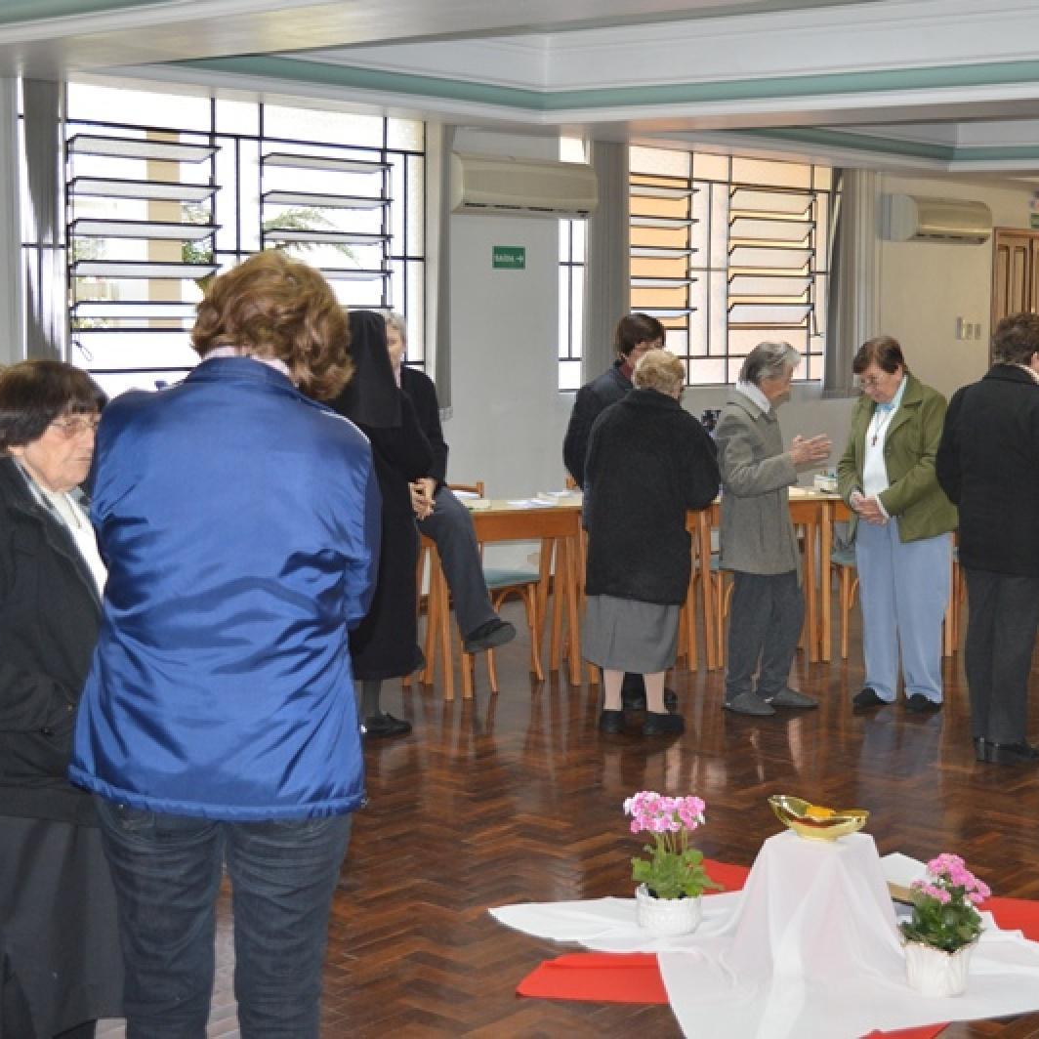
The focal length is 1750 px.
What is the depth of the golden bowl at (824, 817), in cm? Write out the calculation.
Edge pixels: (769, 803), (866, 822)
Real size: about 24.3 cm
Apparent size = sqrt((866 - 769)^2 + (822 - 803)^2) = 99 px
Depth = focal length * real size / apparent size = 1750 * 24.3 / 99 = 429.5 cm
